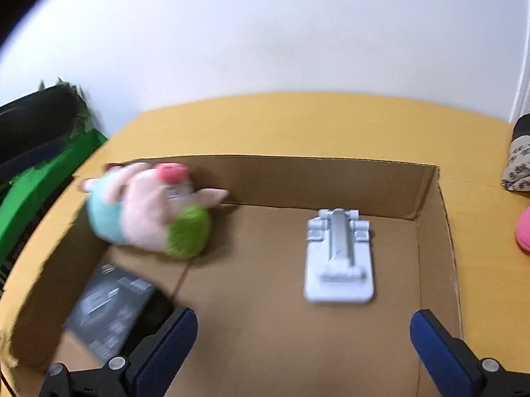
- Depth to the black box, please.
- It's 187 millimetres away.
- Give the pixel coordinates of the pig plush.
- (151, 211)
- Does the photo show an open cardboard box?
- Yes
